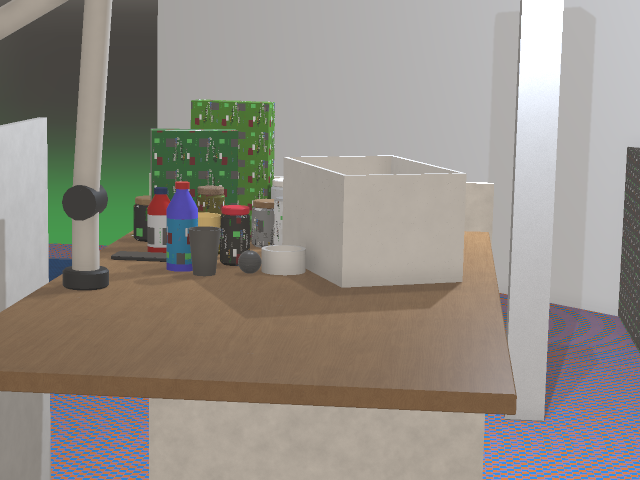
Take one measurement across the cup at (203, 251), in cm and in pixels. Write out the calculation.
True size ≈ 5.2 cm
Edge pixels: (191, 251), (217, 251)
Size in pixels = 217 - 191 = 26 px
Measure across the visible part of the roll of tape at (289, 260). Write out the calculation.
True size ≈ 8.8 cm
Edge pixels: (262, 260), (305, 260)
Size in pixels = 305 - 262 = 43 px
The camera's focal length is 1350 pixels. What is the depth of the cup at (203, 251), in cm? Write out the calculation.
Distance = focal length × true size / size in pixels = 1350 × 5.2 / 26 = 270.0 cm
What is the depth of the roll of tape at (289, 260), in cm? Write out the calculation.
Distance = focal length × true size / size in pixels = 1350 × 8.8 / 43 = 276.3 cm
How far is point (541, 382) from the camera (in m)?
4.36
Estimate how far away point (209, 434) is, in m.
3.63
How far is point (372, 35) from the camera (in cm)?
700.1
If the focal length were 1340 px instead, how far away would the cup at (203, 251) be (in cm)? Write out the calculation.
Distance = focal length × true size / size in pixels = 1340 × 5.2 / 26 = 268.0 cm
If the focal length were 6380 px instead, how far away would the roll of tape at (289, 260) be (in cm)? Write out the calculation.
Distance = focal length × true size / size in pixels = 6380 × 8.8 / 43 = 1305.7 cm
